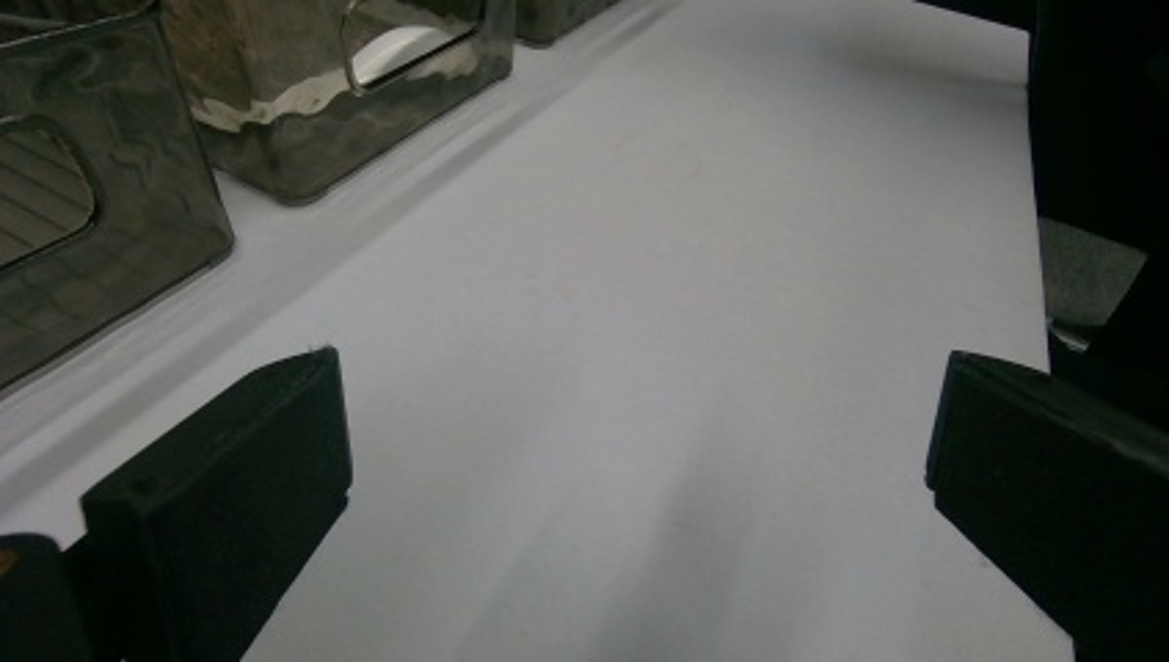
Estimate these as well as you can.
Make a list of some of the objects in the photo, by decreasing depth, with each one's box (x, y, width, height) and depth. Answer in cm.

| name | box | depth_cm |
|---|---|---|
| clear plastic bin | [163, 0, 353, 204] | 19.2 |
| clear plastic bin | [0, 0, 232, 389] | 15.8 |

